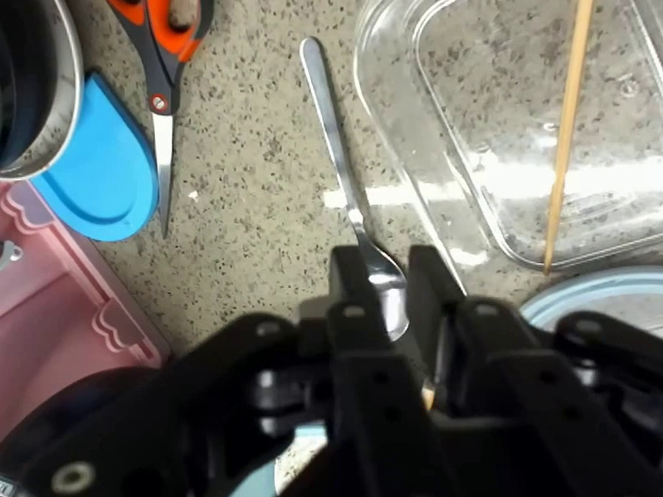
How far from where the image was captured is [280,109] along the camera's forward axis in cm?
36.4

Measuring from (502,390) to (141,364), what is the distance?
16.27 inches

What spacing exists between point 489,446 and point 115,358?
0.412 metres

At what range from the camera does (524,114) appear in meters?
0.320

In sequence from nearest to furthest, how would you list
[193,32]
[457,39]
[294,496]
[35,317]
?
[294,496] < [457,39] < [193,32] < [35,317]

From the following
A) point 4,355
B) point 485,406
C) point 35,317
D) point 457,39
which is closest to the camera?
point 485,406

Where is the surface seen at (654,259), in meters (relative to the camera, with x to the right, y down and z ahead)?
(0.165, 0.005, 0.330)

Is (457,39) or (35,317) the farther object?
(35,317)

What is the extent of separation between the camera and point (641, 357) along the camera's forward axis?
0.118m

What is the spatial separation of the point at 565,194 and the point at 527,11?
9.6cm

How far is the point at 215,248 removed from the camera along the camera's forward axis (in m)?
0.425

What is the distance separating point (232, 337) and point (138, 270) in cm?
36.4

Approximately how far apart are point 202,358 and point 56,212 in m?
0.384

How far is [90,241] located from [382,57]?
27.1cm

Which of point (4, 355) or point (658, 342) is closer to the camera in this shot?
point (658, 342)

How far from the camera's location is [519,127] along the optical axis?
32.4 centimetres

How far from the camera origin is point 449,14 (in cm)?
31.1

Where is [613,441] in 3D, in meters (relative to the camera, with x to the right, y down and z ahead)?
(0.038, 0.026, 0.087)

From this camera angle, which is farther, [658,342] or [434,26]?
[434,26]

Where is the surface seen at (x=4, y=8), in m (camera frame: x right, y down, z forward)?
(-0.182, -0.134, 0.321)

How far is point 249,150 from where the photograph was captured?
383 millimetres

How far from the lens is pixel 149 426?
0.093 meters

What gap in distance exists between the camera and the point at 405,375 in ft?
0.334
